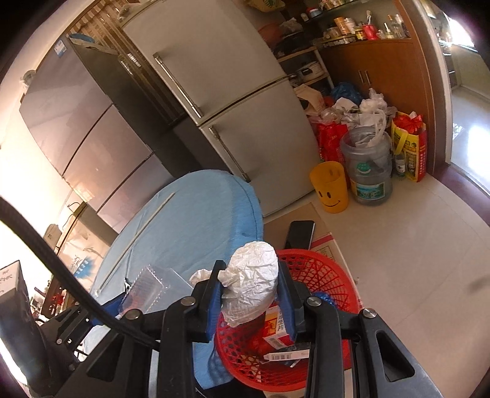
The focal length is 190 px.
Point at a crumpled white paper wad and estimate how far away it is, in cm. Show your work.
Location: (253, 279)
Opposite edges: (223, 286), (277, 280)
Size in the image = sqrt((277 - 223)^2 + (286 - 280)^2) = 54 px
Real size ≈ 3.0 cm
Depth = focal length * real size / size in the image = 190 * 3.0 / 54 = 10.6 cm
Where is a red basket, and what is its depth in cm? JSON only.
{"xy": [325, 275], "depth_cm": 29.6}
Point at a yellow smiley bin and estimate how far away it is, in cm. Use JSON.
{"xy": [331, 187], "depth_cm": 86.0}
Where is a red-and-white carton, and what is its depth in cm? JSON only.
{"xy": [276, 328], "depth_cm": 27.3}
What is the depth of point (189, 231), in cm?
45.1
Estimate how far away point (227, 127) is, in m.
0.821
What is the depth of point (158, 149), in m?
0.871
